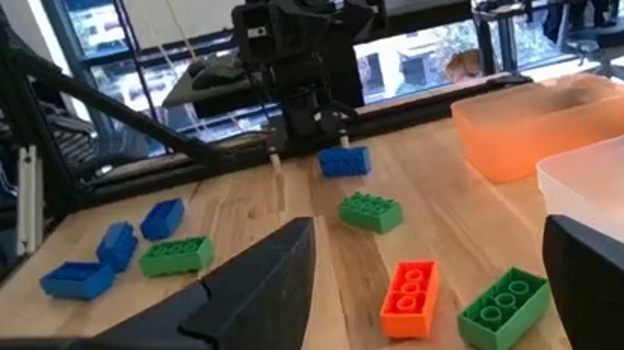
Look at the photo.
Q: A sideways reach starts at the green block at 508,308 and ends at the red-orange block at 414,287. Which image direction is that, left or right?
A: left
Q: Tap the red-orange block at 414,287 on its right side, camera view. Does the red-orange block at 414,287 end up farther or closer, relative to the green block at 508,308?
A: farther
